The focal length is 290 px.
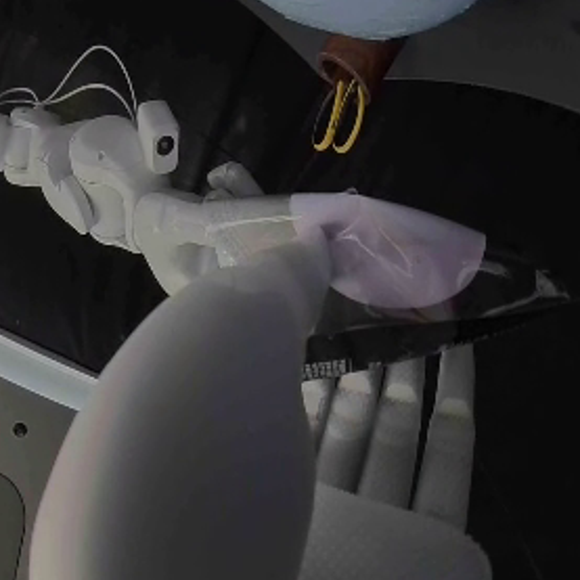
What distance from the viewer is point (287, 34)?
1.920 feet

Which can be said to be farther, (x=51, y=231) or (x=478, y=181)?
(x=51, y=231)

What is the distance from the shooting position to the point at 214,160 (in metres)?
1.065

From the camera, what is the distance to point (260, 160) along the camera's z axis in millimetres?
1146

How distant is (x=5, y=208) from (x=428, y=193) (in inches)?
62.80

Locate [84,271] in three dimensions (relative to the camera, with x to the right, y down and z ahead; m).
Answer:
(-0.956, -0.099, 1.106)

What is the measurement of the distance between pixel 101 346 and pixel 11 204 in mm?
768

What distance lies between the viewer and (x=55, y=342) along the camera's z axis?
3.913ft

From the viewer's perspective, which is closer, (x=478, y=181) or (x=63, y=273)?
(x=478, y=181)

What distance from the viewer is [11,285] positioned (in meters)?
0.969

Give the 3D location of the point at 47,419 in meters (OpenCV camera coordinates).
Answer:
(-1.211, 0.495, 1.005)

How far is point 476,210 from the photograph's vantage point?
583 mm

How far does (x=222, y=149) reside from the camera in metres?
1.068

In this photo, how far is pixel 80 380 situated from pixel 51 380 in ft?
0.563

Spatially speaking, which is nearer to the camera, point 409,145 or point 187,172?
point 409,145

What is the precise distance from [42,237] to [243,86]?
1.016 metres

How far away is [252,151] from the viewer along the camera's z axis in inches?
43.85
